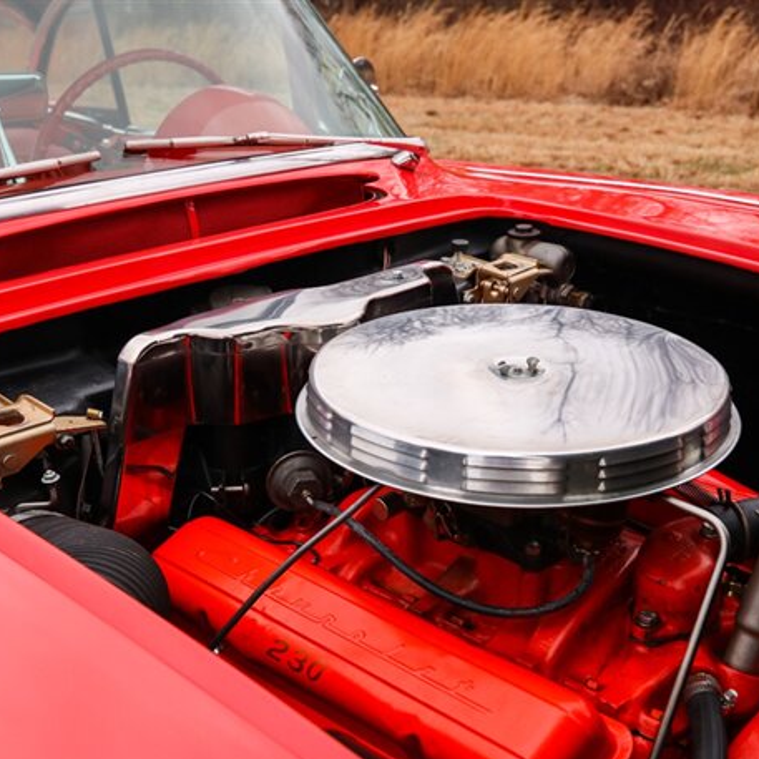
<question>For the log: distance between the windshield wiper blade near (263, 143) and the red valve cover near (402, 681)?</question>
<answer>around 0.92 m</answer>
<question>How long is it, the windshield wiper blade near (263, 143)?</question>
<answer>around 0.39 m</answer>
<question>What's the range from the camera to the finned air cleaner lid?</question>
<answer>around 1.21 m</answer>
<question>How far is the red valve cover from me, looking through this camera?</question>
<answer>around 1.20 m</answer>
